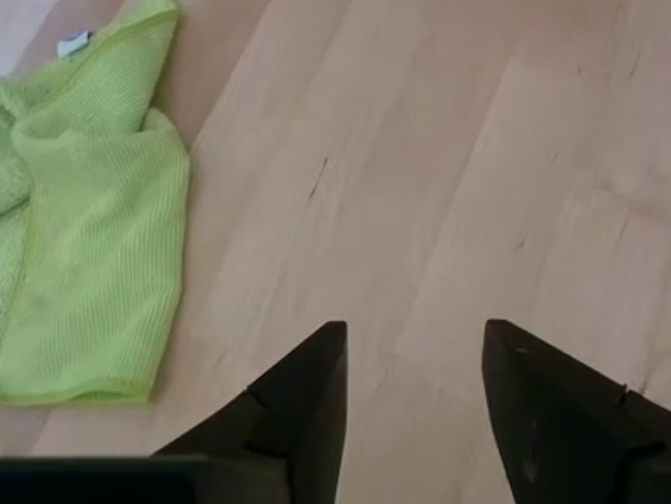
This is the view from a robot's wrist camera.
Operator: What's the spatial distance between the point at (352, 146) and the point at (575, 2) (mm)? Roughly is fine.
Robot: 136mm
Operator: Let me know whether the point at (90, 298) is farther from the camera than 400mm.
Robot: No
Operator: What's the z-distance of the point at (648, 416) from the camera (mm)? Roughly is fine.
Robot: 64mm
Operator: Based on this photo, what's the distance between the point at (529, 169) and the point at (648, 416) (mm)? Roughly is fine.
Robot: 202mm
